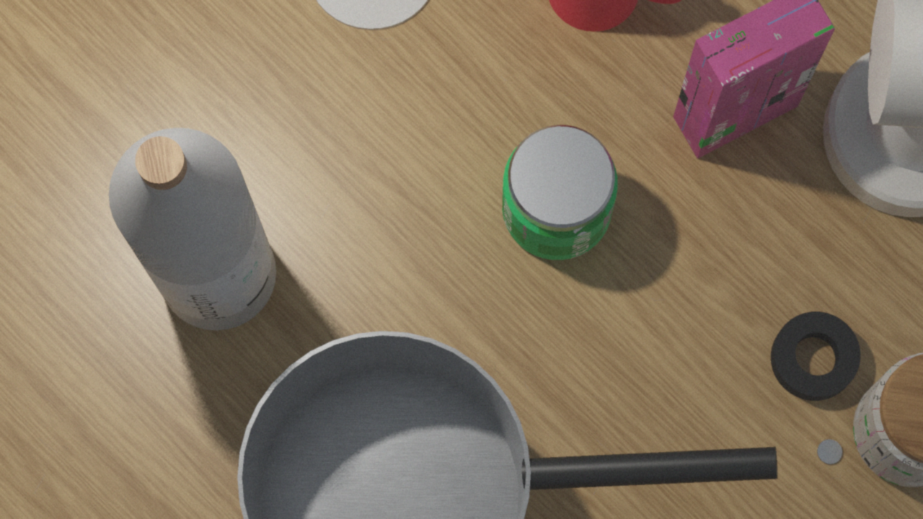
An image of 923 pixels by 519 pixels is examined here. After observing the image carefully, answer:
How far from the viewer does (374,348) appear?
5.120 feet

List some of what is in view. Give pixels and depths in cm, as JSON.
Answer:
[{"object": "coin", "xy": [829, 451], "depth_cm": 161.6}, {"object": "bottle", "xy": [194, 227], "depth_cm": 139.8}]

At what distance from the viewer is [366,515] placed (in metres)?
1.606

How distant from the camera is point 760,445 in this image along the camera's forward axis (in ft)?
5.314

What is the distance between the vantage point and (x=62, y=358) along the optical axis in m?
1.638

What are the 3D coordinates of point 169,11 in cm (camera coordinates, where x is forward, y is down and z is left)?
(170.0, -19.1, 22.5)

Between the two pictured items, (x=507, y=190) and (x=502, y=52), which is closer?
(x=507, y=190)

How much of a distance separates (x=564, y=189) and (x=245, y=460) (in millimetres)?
296

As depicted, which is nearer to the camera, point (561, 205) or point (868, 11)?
point (561, 205)

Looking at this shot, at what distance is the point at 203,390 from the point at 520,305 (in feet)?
0.801

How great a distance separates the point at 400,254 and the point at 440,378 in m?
0.100

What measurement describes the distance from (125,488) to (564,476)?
33.9 cm

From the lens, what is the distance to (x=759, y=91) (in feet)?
5.138

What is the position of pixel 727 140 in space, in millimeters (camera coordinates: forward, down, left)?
(1664, -90, -201)

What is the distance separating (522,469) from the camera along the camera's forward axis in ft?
4.930

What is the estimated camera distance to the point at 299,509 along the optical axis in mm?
1607

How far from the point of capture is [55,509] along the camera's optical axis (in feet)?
5.290
